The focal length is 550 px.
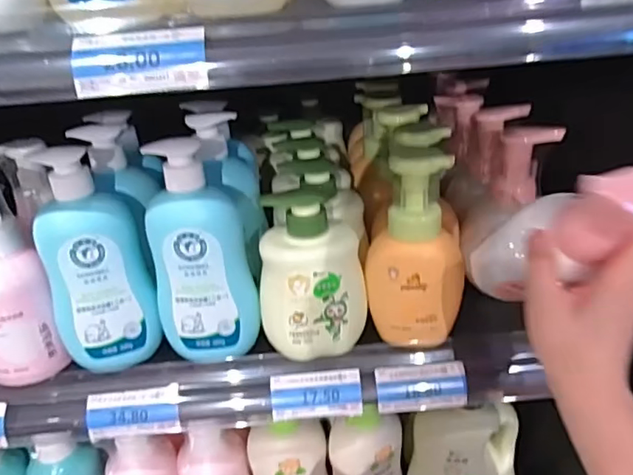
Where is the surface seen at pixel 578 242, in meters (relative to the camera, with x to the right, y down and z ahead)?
(0.165, 0.003, 0.346)

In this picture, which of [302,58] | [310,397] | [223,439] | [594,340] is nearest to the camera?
[594,340]

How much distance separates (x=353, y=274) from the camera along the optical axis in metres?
0.48

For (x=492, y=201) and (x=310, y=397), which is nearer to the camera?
(x=310, y=397)

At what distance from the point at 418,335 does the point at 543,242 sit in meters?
0.18

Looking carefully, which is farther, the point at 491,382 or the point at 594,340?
the point at 491,382

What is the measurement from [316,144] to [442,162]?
18.0 cm

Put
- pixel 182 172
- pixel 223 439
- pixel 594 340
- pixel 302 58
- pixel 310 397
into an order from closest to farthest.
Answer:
1. pixel 594 340
2. pixel 302 58
3. pixel 182 172
4. pixel 310 397
5. pixel 223 439

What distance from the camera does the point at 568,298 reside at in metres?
0.34

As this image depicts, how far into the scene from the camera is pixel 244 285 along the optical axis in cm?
48.9

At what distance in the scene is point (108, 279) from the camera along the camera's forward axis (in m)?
0.47

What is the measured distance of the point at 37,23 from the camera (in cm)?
36.1

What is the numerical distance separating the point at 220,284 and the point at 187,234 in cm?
5.4

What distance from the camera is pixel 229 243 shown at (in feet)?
1.52

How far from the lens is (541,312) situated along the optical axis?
0.35m

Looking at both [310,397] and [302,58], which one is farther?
[310,397]

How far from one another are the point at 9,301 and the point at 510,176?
0.46 meters

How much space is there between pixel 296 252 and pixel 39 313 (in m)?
0.24

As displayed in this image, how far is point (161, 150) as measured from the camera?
43.4cm

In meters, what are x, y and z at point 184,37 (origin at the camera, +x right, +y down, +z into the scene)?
(-0.081, -0.123, 0.337)

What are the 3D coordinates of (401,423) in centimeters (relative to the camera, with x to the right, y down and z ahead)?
(9.6, 20.9, 61.8)

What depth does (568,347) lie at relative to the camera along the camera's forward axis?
0.34 m

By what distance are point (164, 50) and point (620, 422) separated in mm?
355
